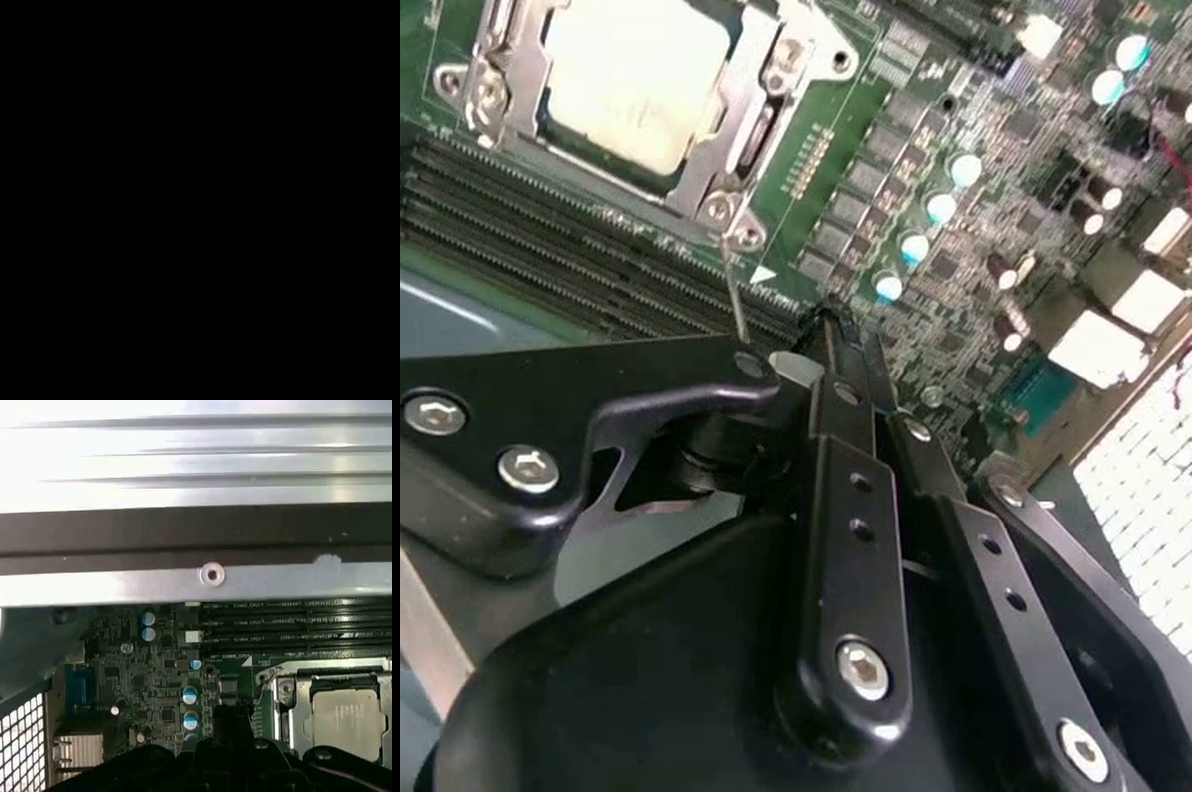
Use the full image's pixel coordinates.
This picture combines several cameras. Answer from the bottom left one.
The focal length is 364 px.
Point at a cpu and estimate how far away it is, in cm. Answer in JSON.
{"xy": [346, 720], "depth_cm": 21.4}
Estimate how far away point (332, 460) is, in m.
0.246
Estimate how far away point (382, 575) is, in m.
0.072
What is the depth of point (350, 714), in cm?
21.4
